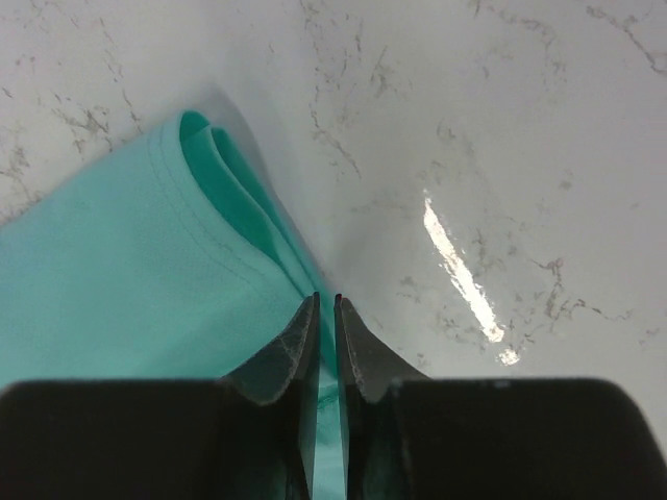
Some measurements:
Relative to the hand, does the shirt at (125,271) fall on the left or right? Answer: left
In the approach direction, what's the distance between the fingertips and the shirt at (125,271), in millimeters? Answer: approximately 22 millimeters
